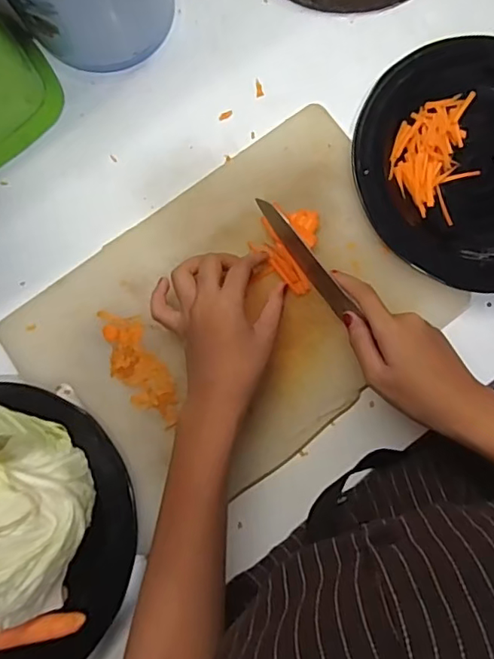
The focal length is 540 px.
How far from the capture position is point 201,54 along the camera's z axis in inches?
19.33

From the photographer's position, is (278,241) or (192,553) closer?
(192,553)

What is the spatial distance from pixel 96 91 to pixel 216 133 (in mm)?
122

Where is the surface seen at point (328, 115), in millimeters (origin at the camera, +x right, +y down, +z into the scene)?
(76, -200, 473)

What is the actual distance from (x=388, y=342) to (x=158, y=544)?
211 millimetres

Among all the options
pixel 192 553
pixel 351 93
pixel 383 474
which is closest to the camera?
pixel 192 553

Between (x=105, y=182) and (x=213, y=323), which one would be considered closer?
(x=213, y=323)

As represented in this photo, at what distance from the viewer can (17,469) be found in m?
0.44

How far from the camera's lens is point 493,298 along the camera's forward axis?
0.47 metres

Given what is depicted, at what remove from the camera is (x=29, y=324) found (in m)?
0.49

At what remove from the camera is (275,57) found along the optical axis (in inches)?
19.06

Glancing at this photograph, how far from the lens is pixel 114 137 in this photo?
49.5cm

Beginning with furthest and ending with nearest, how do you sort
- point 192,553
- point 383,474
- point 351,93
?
point 351,93 → point 383,474 → point 192,553

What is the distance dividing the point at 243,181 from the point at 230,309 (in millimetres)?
136

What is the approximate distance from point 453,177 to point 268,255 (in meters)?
0.18

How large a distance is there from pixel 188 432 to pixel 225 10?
390 millimetres

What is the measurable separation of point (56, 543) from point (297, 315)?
0.24 meters

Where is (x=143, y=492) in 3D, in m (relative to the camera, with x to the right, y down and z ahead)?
(-0.081, 0.126, 0.479)

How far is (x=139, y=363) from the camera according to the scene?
1.566ft

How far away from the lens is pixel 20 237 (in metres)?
0.50

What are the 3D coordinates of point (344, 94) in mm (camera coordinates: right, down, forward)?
(93, -223, 477)

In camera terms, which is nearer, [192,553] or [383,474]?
[192,553]

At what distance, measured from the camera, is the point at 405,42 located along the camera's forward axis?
47.6 centimetres
